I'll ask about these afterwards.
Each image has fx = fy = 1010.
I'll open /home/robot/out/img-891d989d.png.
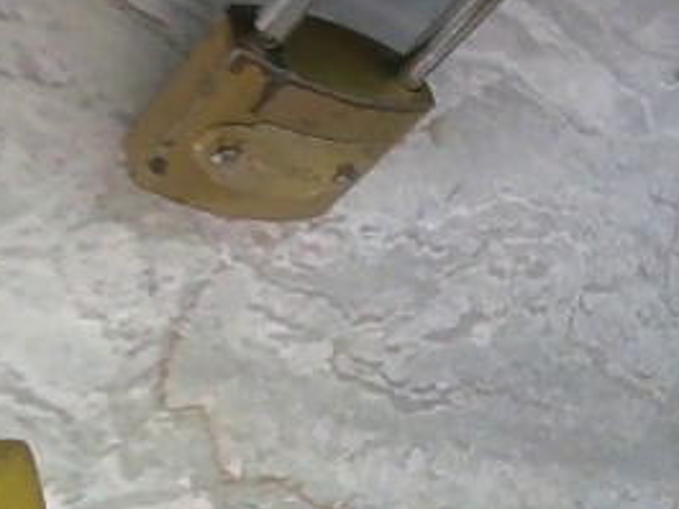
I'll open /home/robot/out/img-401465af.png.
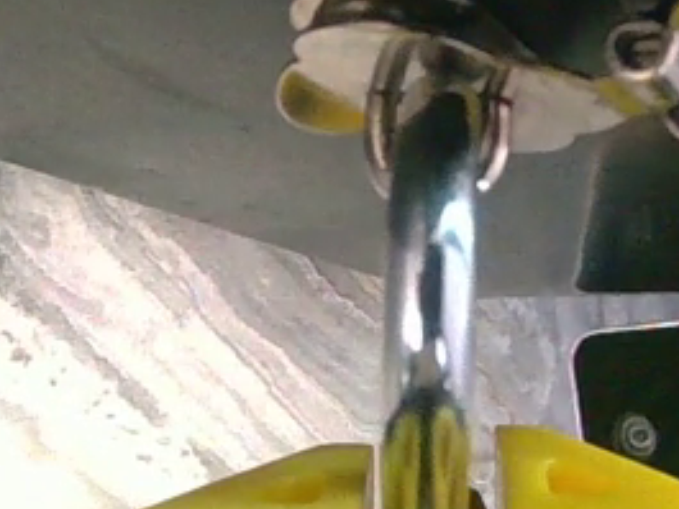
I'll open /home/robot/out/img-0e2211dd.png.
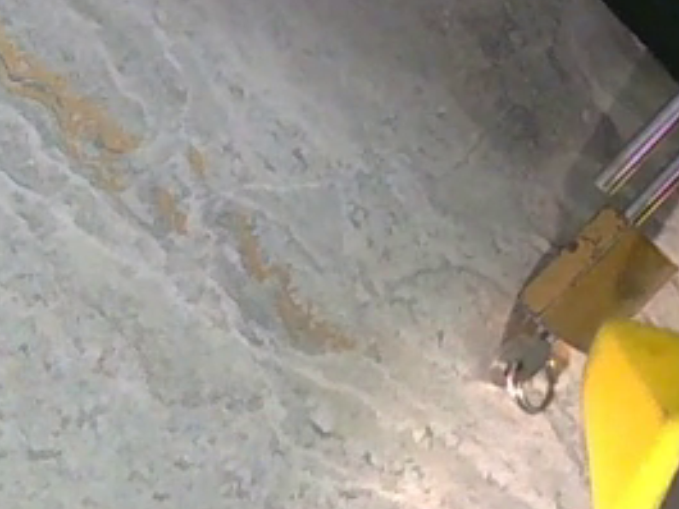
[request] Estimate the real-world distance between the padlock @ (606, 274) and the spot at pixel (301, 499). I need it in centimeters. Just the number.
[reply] 7.8
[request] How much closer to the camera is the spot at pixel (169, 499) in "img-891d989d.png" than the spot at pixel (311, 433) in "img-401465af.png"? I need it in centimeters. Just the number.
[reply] 3.9
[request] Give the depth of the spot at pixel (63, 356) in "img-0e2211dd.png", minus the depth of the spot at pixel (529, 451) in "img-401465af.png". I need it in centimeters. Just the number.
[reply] 8.1
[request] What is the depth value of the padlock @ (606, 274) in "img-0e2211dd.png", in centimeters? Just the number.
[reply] 21.2
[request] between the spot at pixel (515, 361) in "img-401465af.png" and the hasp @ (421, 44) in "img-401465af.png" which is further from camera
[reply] spot at pixel (515, 361) in "img-401465af.png"
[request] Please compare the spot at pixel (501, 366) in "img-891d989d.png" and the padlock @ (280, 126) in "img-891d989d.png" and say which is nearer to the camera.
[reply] padlock @ (280, 126) in "img-891d989d.png"
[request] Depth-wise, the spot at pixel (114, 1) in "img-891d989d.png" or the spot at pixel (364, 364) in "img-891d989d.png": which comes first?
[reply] spot at pixel (114, 1) in "img-891d989d.png"
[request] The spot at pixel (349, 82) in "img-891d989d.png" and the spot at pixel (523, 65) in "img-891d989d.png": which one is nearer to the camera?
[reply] spot at pixel (349, 82) in "img-891d989d.png"
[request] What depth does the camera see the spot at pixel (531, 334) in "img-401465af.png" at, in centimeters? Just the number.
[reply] 26.0
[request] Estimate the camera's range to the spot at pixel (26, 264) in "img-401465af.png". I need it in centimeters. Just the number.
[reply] 12.9
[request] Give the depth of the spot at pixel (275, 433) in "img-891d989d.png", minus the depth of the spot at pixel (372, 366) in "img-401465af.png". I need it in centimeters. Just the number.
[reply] -4.5
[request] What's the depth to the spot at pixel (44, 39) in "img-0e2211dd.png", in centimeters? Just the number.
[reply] 16.2
